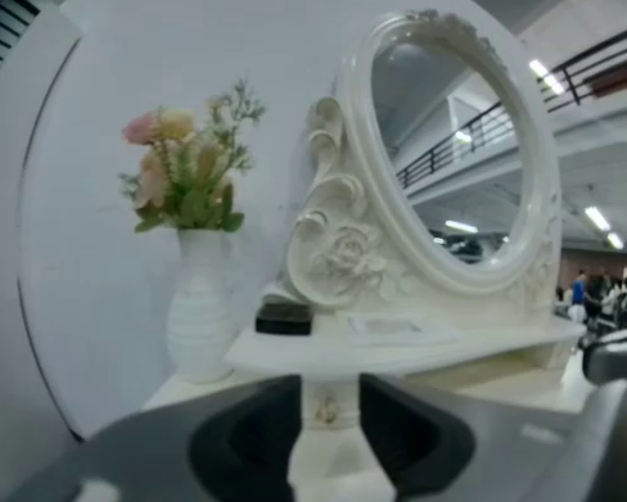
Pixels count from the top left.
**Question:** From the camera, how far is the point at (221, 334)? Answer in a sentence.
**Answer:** It's about 21.7 cm away.

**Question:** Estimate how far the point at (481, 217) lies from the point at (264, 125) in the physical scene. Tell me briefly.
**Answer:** Around 409.7 cm.

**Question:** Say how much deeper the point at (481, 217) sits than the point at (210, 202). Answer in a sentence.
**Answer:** The gap is 268.0 cm.

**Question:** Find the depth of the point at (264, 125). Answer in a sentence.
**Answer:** It's roughly 30.0 cm from the lens.

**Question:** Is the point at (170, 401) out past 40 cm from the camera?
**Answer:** no

